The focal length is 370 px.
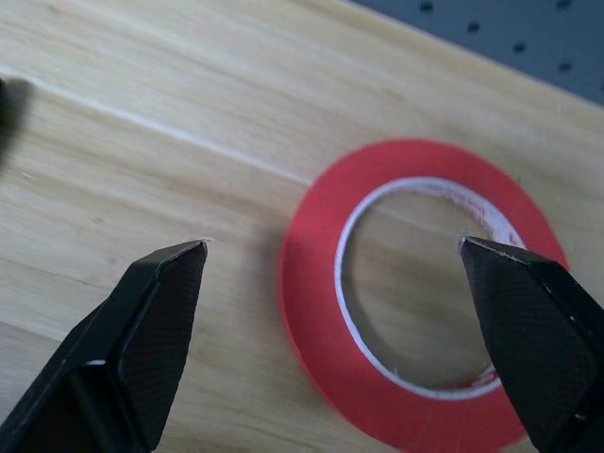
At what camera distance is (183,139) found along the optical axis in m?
0.144

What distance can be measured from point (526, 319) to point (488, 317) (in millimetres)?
15

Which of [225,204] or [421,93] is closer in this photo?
[225,204]

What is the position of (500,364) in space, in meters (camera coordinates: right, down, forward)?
(0.044, 0.030, 0.080)

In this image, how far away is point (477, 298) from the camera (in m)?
0.093

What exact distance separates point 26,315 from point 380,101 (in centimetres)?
15.8

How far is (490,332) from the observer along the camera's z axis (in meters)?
0.086

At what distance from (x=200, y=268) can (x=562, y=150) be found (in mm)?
183

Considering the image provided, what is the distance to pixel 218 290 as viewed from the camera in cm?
12.8

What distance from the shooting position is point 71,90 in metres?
0.141

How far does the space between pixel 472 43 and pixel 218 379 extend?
7.48 inches

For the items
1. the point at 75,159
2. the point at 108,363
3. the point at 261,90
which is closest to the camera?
the point at 108,363

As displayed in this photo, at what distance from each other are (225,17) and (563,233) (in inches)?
7.13

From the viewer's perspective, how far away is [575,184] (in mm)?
177

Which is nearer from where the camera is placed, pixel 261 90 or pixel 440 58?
pixel 261 90

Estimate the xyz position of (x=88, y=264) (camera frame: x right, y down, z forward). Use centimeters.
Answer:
(-7.0, 1.3, 12.3)

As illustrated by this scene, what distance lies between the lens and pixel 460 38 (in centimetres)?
18.2

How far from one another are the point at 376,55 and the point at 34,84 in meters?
0.144

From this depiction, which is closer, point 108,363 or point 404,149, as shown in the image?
point 108,363

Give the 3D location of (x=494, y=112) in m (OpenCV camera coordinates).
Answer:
(0.096, -0.055, 0.180)

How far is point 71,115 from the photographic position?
138mm

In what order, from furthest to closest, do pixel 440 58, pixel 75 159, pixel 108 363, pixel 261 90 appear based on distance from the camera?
pixel 440 58 > pixel 261 90 > pixel 75 159 > pixel 108 363

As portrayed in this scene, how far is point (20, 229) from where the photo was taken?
122 millimetres
